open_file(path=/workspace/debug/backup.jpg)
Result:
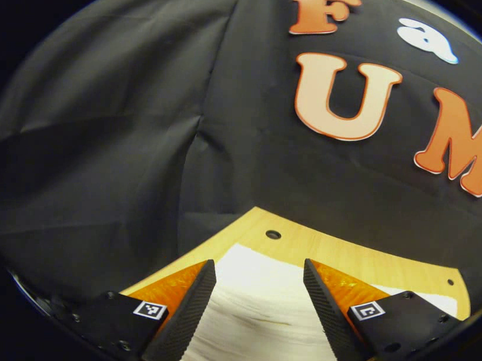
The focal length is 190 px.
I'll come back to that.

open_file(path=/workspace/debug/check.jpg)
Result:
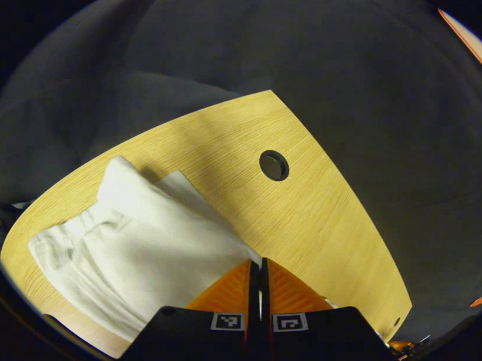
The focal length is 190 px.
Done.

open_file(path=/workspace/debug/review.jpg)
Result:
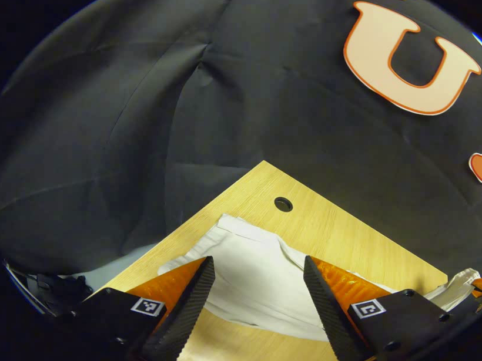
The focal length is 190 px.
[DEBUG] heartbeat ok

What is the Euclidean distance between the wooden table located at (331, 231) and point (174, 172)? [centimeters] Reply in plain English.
Straight-line distance, the wooden table located at (331, 231) to point (174, 172): 55 centimetres.
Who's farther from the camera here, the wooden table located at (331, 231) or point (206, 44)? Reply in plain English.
Comparing the wooden table located at (331, 231) with point (206, 44), the object at greater depth is the wooden table located at (331, 231).
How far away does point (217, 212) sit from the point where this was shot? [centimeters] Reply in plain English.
The depth of point (217, 212) is 45 centimetres.
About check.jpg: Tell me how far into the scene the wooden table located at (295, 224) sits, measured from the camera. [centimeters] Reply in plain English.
The distance between the lens and the wooden table located at (295, 224) is 30 centimetres.
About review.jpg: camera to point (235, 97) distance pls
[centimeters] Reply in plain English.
The camera is separated from point (235, 97) by 49 centimetres.
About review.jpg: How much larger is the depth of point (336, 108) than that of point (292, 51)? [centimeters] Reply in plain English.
Taking point (292, 51) as the reference, point (336, 108) is farther away by 6 centimetres.
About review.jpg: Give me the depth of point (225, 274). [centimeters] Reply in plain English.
The estimated depth of point (225, 274) from the camera is 32 centimetres.
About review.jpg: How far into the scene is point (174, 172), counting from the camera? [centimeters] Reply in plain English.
The range from the camera to point (174, 172) is 61 centimetres.
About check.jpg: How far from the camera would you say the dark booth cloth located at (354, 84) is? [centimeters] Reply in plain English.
The camera is separated from the dark booth cloth located at (354, 84) by 23 centimetres.
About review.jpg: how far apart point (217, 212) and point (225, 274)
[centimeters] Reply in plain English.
The real-world distance between point (217, 212) and point (225, 274) is approximately 17 centimetres.
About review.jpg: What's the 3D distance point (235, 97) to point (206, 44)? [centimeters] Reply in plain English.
The estimated distance from point (206, 44) to point (235, 97) is 20 centimetres.
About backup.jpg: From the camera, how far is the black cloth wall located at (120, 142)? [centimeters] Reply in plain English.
The camera is separated from the black cloth wall located at (120, 142) by 51 centimetres.
